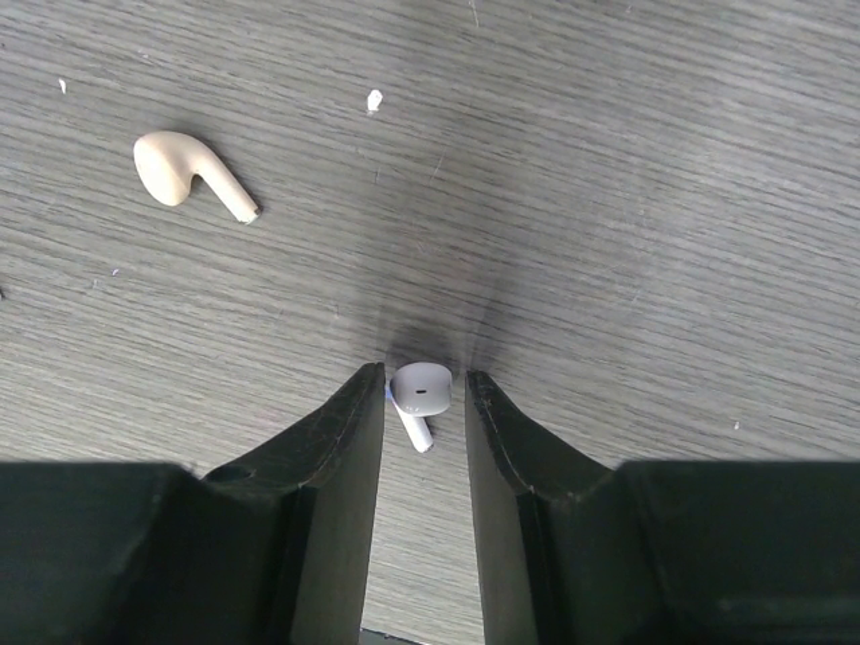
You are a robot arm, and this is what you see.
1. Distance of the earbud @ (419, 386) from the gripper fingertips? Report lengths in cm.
0.2 centimeters
